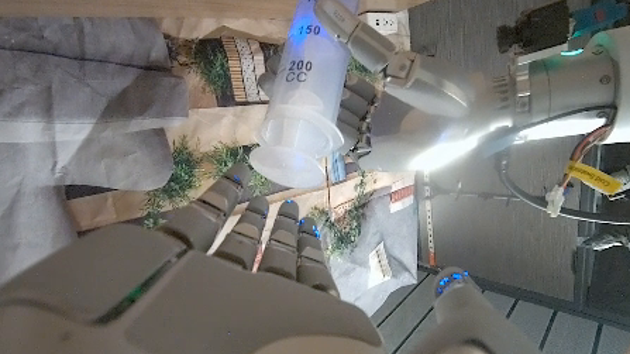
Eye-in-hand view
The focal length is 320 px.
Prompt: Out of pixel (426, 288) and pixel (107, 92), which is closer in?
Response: Pixel (107, 92).

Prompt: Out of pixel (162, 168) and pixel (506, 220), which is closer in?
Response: Pixel (162, 168).

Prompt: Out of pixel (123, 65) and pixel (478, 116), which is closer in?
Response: Pixel (478, 116).

